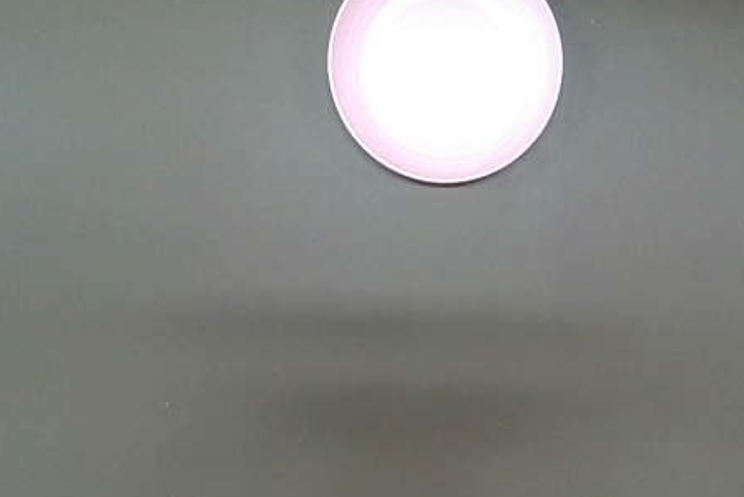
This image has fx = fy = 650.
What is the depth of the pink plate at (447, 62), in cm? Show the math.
Physical span ≈ 19.6 cm
Edges: (327, 63), (562, 63)
Span in the image = 562 - 327 = 235 px
Depth = focal length * physical span / span in the image = 650 * 19.6 / 235 = 54.2 cm
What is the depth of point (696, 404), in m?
0.599
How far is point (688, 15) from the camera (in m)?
0.557
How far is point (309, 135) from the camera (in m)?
0.563
